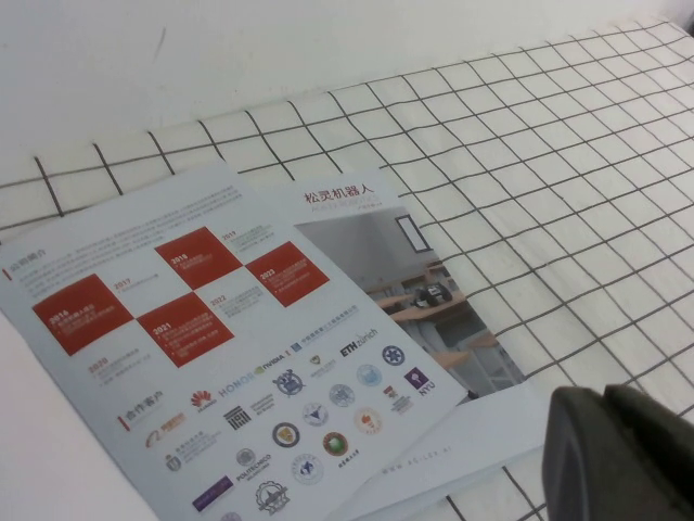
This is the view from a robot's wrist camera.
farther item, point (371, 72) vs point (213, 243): Point (371, 72).
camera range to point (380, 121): 0.670 meters.
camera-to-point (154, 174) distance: 0.555 meters.
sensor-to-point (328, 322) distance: 0.476 meters.
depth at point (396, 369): 0.464 meters.
